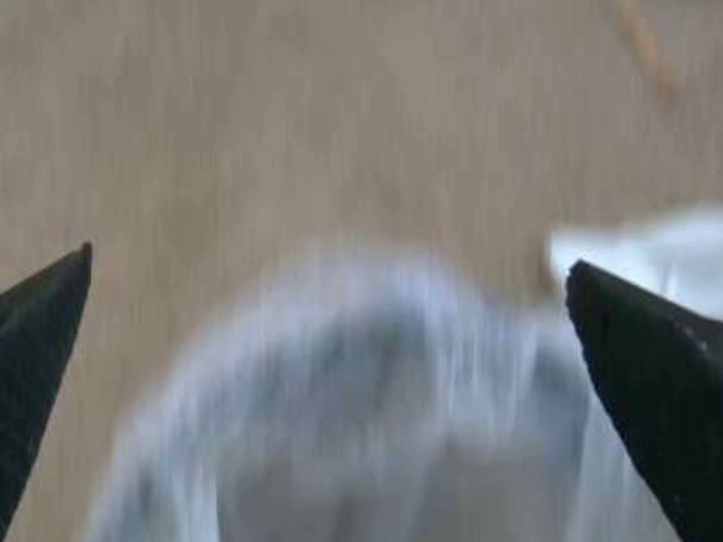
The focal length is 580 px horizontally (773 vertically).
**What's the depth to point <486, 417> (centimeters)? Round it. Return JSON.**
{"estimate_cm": 21}

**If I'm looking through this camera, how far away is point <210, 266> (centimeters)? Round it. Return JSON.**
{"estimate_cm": 53}

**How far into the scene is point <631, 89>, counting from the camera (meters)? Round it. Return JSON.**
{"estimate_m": 0.78}

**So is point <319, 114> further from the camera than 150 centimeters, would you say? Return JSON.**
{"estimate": false}

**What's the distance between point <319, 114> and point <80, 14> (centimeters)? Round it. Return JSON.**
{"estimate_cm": 31}

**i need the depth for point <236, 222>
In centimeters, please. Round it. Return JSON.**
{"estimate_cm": 56}

